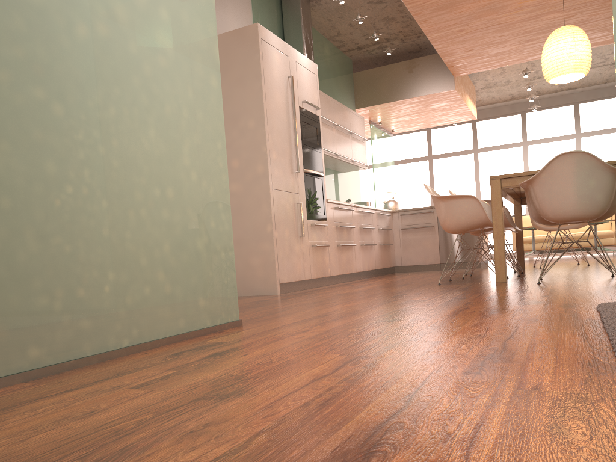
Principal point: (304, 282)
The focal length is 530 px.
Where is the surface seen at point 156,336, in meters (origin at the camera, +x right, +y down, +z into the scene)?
(-0.54, 0.20, 1.94)

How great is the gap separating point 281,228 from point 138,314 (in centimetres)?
284

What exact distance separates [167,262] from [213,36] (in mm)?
1077

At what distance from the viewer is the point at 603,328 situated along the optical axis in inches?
65.2

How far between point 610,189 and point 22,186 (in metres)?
3.48

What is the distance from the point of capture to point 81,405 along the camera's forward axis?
3.79ft

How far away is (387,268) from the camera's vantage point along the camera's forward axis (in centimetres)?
735

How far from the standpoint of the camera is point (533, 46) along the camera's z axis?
679 centimetres

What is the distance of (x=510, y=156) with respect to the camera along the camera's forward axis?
11594 millimetres

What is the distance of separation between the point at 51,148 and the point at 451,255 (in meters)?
6.33

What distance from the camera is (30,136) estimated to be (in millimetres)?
1523

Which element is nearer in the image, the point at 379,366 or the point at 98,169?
the point at 379,366

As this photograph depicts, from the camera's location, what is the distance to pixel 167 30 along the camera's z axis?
2079 mm

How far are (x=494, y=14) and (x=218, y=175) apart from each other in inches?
191

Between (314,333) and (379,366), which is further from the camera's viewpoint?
(314,333)

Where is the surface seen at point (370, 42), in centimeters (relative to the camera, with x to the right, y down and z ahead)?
(98, -353, 780)

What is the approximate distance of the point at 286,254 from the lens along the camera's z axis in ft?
15.4

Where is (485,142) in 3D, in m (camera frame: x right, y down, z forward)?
(4.03, -3.11, 11.80)

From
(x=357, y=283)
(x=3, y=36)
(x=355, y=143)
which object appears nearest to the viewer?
(x=3, y=36)

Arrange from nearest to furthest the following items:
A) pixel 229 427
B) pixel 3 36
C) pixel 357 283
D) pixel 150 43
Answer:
pixel 229 427, pixel 3 36, pixel 150 43, pixel 357 283

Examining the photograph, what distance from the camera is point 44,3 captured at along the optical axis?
1582 millimetres

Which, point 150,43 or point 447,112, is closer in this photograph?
point 150,43

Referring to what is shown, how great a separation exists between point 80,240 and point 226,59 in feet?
11.2
